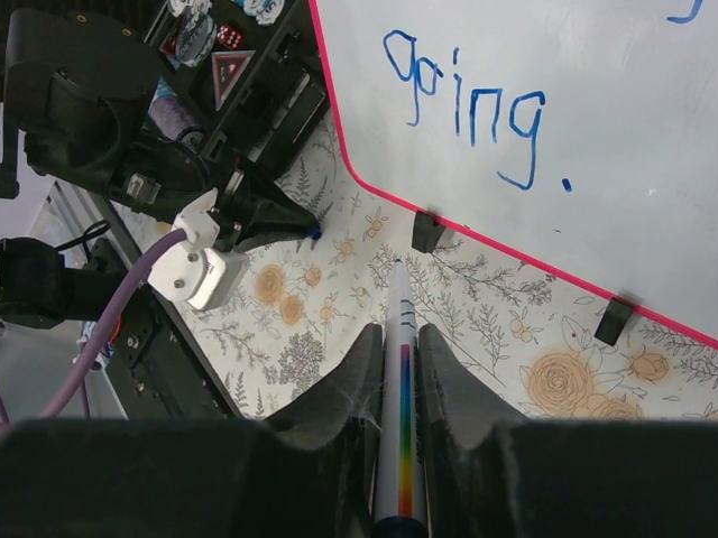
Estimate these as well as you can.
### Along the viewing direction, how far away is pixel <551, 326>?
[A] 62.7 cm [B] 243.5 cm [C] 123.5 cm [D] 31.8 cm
[D]

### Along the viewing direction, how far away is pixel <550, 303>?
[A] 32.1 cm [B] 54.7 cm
[A]

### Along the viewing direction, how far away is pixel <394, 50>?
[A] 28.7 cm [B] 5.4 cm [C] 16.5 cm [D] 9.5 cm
[A]

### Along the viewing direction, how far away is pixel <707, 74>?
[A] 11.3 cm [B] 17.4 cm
[B]

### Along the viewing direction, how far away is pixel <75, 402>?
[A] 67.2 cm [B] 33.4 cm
[A]

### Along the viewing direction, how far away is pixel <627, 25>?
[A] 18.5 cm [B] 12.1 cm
[A]

